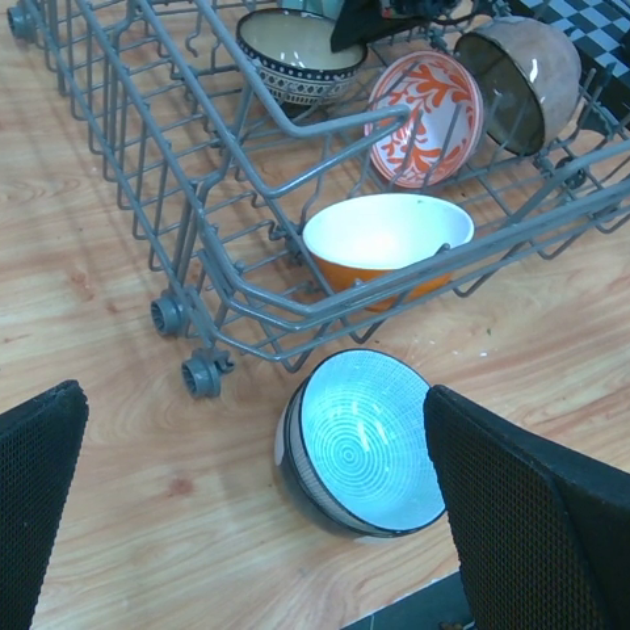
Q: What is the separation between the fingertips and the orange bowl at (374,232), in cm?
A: 31.0 cm.
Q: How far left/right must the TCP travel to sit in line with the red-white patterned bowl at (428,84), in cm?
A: Right 14.7 cm.
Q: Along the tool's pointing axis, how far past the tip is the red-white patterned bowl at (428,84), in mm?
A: 404 mm.
